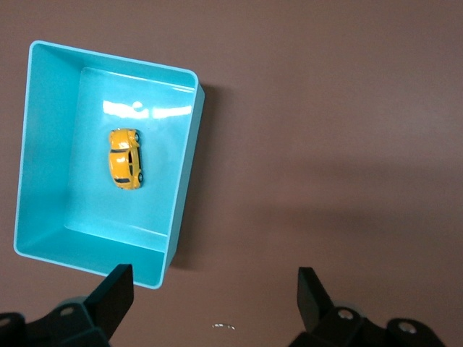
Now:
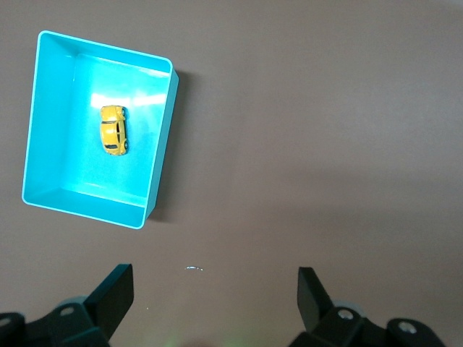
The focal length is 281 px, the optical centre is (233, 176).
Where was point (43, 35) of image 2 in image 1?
[35, 46]
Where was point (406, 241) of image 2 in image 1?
out of view
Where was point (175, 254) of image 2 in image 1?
[201, 308]
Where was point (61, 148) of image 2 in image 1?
[64, 182]
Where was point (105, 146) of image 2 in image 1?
[115, 180]
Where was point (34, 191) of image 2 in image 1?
[30, 236]
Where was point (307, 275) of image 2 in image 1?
on the gripper
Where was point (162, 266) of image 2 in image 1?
[185, 322]
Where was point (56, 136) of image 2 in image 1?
[58, 169]
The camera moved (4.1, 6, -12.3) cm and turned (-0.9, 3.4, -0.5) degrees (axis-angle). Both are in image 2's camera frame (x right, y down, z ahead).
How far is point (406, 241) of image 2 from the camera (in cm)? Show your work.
In image 1: out of view, so can't triangulate
Depth ≈ 64.0 cm
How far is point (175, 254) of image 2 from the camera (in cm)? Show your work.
In image 1: (201, 308)
Lens distortion: small
With the camera's turn undone = (201, 308) rotated by (0.9, -3.4, 0.5) degrees = (183, 303)
Parallax in y = 303 − 254 = 49 px
Pixels from centre = 303 − 176 = 127 px
Depth = (focal length × move down − pixels from centre × move ahead) ÷ parallax = (281 × 6 − 127 × (-12.3)) ÷ 49 = (1686 − (-1562.1)) ÷ 49 = 3248.1 ÷ 49 = 66.3 cm
